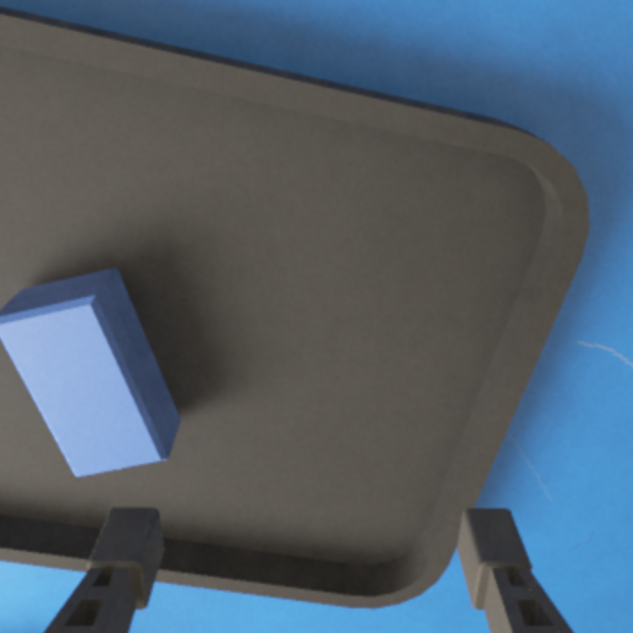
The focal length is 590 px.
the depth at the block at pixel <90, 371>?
The block at pixel <90, 371> is at a depth of 15.0 cm.
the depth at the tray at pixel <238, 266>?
The tray at pixel <238, 266> is at a depth of 15.8 cm.
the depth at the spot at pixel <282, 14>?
The spot at pixel <282, 14> is at a depth of 13.1 cm.
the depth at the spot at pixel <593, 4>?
The spot at pixel <593, 4> is at a depth of 13.0 cm.
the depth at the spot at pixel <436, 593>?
The spot at pixel <436, 593> is at a depth of 22.4 cm.
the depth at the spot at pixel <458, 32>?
The spot at pixel <458, 32> is at a depth of 13.3 cm.
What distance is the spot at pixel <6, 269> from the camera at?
The z-distance from the camera to the spot at pixel <6, 269> is 15.8 cm.
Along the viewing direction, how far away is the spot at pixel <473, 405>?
The z-distance from the camera to the spot at pixel <473, 405> is 18.0 cm.
